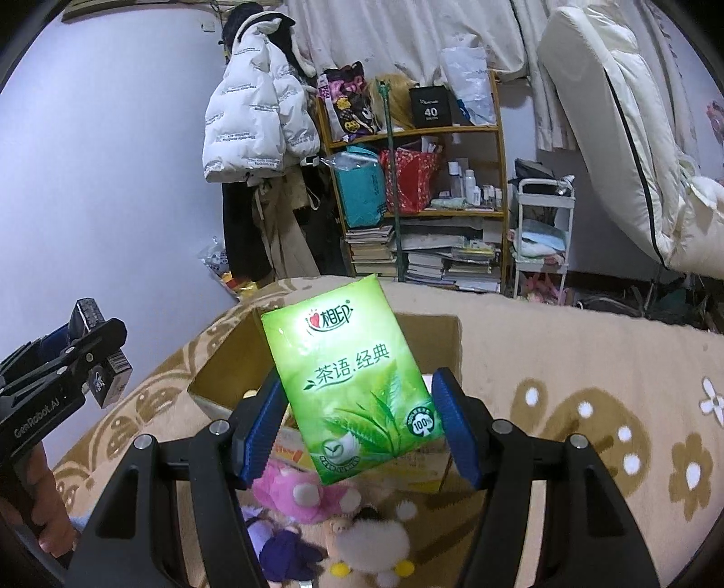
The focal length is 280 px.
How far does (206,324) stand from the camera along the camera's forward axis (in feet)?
4.082

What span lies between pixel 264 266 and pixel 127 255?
2.109 ft

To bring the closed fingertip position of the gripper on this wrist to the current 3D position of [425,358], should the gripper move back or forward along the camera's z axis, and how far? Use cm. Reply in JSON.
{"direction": "forward", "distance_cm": 16.8}

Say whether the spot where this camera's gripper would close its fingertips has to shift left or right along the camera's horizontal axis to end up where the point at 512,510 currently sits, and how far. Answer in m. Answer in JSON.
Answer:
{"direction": "right", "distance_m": 0.032}

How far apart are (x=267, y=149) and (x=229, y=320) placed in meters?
0.589

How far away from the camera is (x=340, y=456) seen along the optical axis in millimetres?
91

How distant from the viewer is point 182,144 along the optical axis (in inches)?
37.74

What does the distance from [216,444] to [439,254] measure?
113.2 cm

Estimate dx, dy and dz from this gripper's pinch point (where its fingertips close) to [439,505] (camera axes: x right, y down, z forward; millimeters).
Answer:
(73, 156, 74)

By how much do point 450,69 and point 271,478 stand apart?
3.839 ft

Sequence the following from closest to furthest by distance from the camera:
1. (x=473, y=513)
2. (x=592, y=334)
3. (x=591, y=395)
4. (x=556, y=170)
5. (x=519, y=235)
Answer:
(x=473, y=513)
(x=591, y=395)
(x=592, y=334)
(x=519, y=235)
(x=556, y=170)

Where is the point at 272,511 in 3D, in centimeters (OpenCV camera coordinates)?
(-9.1, 21.7, 21.7)

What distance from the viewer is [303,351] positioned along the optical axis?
100mm

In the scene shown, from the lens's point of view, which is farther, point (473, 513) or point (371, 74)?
point (371, 74)

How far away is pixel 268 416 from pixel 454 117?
3.630 feet

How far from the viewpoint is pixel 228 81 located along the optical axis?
68.7 cm

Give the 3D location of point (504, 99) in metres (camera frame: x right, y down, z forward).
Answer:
(0.611, -0.859, 0.842)

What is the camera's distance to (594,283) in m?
1.035

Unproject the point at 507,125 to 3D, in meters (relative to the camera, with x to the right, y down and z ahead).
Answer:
(0.631, -0.753, 0.901)

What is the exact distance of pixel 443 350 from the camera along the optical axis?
283 millimetres

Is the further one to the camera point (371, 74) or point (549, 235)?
point (371, 74)

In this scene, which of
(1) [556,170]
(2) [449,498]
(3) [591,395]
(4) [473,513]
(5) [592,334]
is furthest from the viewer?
(1) [556,170]

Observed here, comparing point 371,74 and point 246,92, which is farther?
point 371,74

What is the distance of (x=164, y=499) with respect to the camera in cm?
4.7

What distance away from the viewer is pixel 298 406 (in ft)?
0.311

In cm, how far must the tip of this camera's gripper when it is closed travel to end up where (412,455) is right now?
8.2

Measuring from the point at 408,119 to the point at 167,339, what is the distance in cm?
139.7
